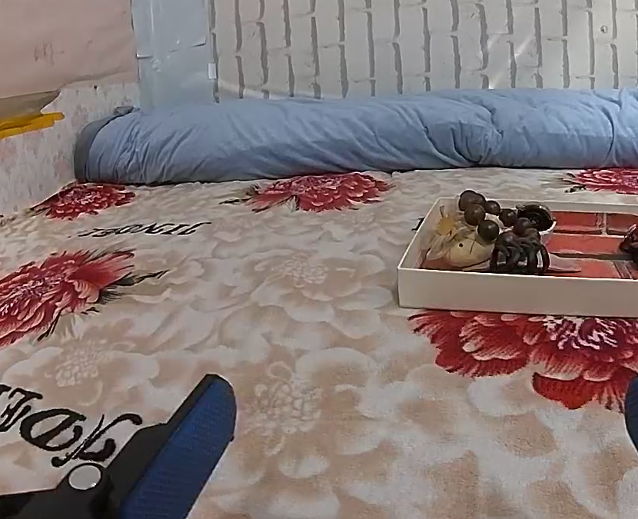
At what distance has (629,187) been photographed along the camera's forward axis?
26.57 inches

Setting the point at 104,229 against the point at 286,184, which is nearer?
the point at 104,229

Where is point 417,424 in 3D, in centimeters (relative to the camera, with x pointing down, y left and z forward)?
(9.4, -5.3, 25.5)

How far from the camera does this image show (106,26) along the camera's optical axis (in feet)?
3.889

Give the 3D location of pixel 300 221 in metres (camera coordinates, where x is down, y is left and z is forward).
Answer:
(-0.054, 0.026, 0.678)

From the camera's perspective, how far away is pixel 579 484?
186 millimetres

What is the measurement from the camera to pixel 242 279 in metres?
0.486

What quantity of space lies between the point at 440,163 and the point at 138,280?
64.2 centimetres

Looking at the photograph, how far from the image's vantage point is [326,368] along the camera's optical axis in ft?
1.054

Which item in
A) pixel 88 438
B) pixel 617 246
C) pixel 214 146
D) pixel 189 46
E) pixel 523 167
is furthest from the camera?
pixel 189 46

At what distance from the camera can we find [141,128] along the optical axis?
109.5cm

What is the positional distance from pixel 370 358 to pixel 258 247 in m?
0.288

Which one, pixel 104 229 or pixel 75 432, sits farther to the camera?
pixel 104 229

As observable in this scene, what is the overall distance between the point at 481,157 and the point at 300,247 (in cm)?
51.3

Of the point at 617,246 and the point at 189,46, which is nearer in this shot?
the point at 617,246

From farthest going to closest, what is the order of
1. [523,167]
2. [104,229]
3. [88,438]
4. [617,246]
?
[523,167] > [104,229] > [617,246] > [88,438]

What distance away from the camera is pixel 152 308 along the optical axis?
43.9 centimetres

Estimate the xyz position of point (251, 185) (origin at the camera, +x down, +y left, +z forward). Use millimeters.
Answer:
(-145, 137, 940)

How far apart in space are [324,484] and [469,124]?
0.822 metres

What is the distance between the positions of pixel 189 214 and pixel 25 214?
453 millimetres

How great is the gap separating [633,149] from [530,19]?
22.92 inches

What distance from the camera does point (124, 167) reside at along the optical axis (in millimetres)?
1087

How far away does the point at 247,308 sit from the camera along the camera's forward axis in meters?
0.418
